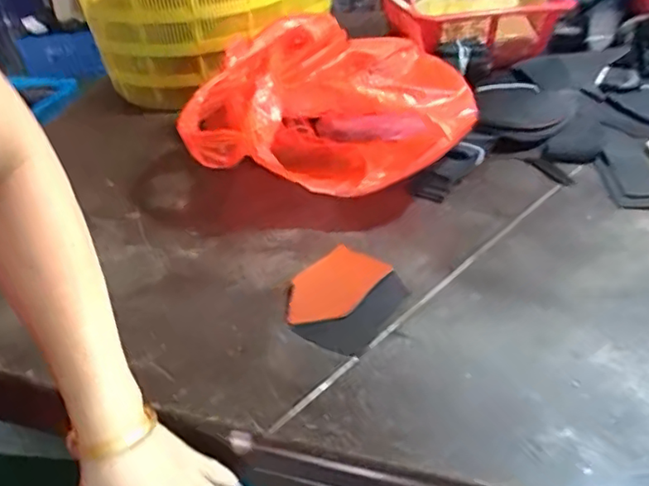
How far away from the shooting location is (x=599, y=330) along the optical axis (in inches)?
23.23

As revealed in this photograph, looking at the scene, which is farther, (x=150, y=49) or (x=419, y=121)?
(x=150, y=49)

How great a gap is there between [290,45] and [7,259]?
794 mm

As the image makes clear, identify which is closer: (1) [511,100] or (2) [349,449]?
(2) [349,449]

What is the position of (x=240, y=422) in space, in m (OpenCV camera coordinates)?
(-0.071, 0.151, 0.493)

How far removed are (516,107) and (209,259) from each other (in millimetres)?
613

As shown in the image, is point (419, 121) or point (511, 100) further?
point (511, 100)

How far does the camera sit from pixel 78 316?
0.394 meters

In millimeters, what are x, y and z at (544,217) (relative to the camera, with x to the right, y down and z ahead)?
(269, -32, 777)

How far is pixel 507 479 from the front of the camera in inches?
17.99

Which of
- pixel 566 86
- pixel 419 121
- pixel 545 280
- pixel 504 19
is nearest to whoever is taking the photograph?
pixel 545 280

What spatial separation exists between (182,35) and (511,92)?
1.903 ft

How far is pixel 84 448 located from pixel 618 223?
2.154ft

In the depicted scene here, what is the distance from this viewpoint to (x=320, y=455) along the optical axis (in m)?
0.472

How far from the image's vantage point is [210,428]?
0.492 meters

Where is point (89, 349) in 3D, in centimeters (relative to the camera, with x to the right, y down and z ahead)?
(-16.4, 7.5, 39.6)

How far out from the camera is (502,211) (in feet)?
2.548

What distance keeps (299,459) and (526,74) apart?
32.90 inches

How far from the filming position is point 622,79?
110.0 cm

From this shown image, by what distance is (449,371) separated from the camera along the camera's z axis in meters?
0.544

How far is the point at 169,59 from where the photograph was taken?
3.395ft

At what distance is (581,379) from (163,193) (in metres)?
0.558

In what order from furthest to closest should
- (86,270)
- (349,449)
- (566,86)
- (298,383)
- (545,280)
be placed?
1. (566,86)
2. (545,280)
3. (298,383)
4. (349,449)
5. (86,270)
